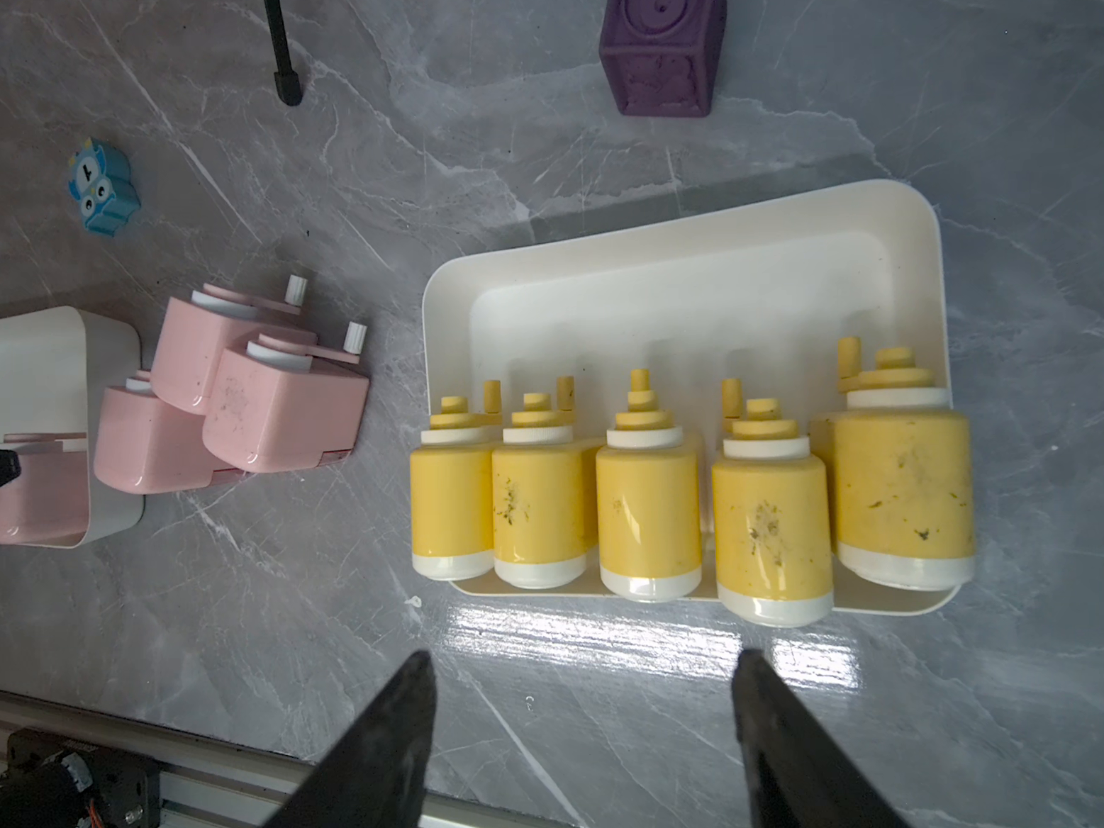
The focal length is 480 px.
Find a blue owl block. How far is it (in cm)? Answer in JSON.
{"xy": [101, 174], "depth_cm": 41.9}
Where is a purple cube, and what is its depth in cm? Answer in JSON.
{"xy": [664, 26], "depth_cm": 23.8}
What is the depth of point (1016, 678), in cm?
23.5
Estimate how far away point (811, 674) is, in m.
0.263
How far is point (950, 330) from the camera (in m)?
0.245
